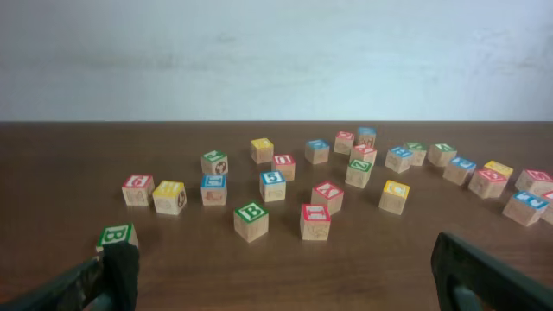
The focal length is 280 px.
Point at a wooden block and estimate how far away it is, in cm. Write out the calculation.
Pixel: (251, 215)
Edge pixels: (244, 207), (259, 236)
Span in the image = √((259 - 244)² + (236 - 207)²) = 33 px
Actual span ≈ 3.8 cm
Depth = focal length × actual span / span in the image = 280 × 3.8 / 33 = 32.2 cm
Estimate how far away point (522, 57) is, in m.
0.61
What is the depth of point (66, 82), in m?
0.55
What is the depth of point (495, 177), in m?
0.41
